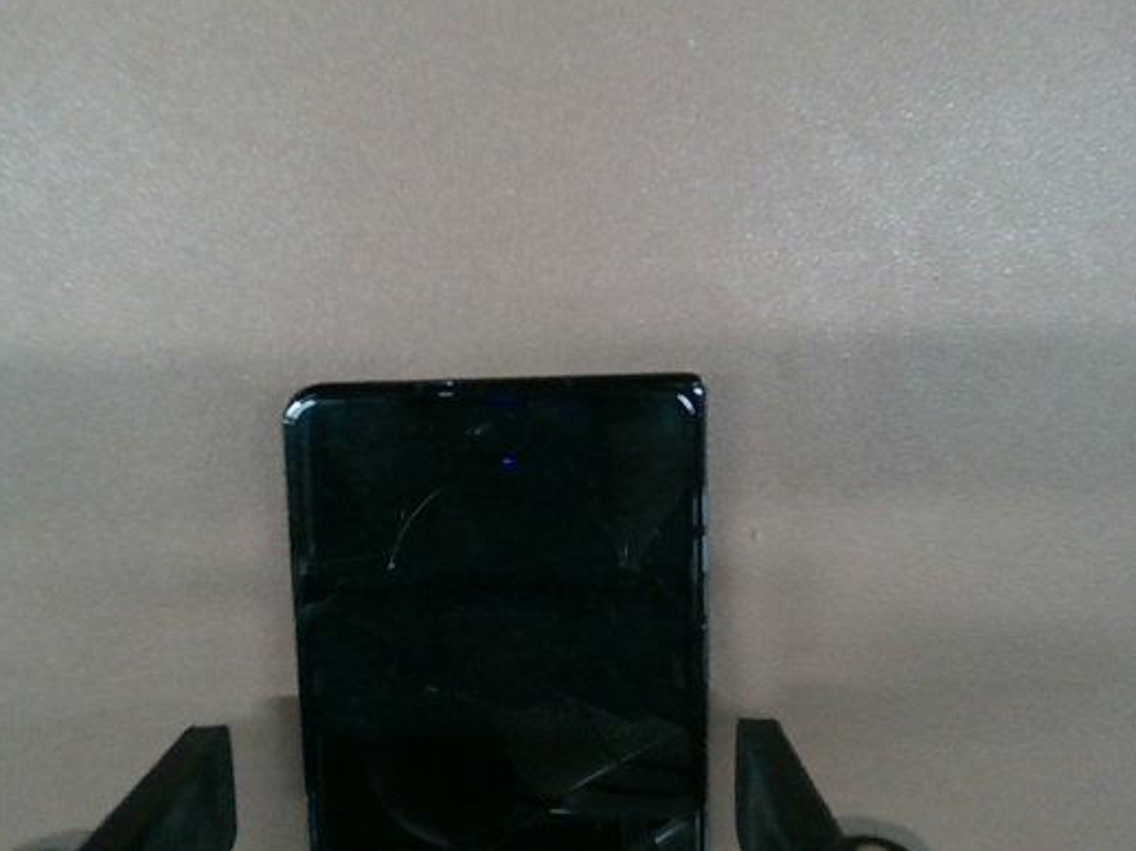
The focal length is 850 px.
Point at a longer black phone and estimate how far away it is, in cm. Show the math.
Pixel: (498, 534)
Opposite edges: (298, 660), (704, 654)
Size in the image = √((704 - 298)² + (660 - 654)²) = 406 px
Real size ≈ 7.0 cm
Distance from the camera = focal length × real size / size in the image = 850 × 7.0 / 406 = 14.7 cm
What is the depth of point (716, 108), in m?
0.145
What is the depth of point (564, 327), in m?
0.149
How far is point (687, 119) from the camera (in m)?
0.145
